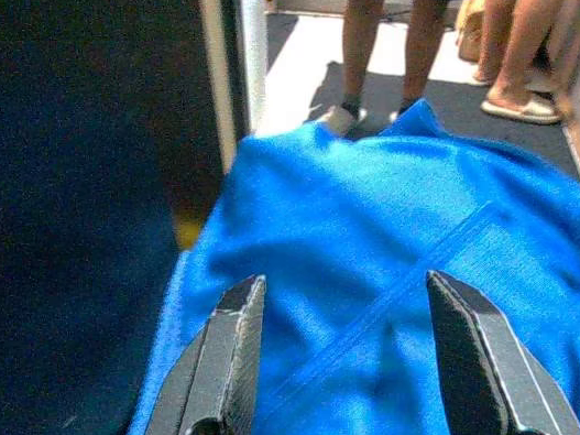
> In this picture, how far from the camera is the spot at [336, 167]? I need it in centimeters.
16.6
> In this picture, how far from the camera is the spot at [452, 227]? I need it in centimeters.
14.0
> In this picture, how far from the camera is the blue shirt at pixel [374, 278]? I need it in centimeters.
14.1
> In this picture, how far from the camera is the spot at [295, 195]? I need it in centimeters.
17.3
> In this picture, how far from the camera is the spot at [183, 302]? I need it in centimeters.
21.3
